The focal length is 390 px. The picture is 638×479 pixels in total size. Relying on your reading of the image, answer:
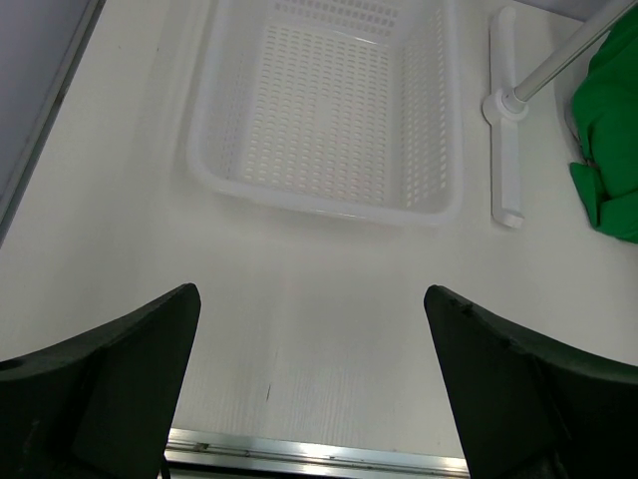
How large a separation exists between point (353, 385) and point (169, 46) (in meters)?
0.459

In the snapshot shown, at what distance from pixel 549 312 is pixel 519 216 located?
12.6 centimetres

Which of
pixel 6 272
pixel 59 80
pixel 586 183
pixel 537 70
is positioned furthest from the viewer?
pixel 586 183

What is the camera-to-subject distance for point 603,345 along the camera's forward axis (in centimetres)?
48.1

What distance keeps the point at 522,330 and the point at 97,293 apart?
0.393 metres

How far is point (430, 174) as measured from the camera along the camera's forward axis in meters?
0.422

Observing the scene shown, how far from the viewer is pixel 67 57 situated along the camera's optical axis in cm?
46.2

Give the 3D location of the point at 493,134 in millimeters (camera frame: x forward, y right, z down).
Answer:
(540, 242, -152)

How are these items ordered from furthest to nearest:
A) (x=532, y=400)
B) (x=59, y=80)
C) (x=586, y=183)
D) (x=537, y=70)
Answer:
(x=586, y=183) > (x=537, y=70) > (x=59, y=80) > (x=532, y=400)

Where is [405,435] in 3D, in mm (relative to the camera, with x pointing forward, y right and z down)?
(400, 88, 199)

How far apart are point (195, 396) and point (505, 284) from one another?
37.8 centimetres

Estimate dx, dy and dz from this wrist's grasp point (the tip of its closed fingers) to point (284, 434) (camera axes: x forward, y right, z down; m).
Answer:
(0.228, -0.033, 0.168)

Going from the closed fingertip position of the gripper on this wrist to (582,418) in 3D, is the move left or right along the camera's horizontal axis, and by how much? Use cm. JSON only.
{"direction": "right", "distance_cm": 4.5}

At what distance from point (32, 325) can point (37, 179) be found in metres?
0.152

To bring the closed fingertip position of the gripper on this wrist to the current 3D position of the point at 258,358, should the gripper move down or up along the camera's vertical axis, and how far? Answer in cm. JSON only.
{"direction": "down", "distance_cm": 9.8}

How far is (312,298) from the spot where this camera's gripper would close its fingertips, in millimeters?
277

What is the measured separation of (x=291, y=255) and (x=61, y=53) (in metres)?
0.372

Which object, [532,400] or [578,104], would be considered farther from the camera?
[578,104]

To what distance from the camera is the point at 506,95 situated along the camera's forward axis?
0.529 m

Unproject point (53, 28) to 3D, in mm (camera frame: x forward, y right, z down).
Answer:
(452, -314, -252)

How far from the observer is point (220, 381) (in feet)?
1.247

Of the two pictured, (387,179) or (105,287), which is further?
(387,179)

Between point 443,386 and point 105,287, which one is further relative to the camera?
point 443,386

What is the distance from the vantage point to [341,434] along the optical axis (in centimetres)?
38.8

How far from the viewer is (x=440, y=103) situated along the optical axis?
0.432 m

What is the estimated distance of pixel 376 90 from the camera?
52.3cm

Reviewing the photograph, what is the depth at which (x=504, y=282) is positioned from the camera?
47.9 centimetres
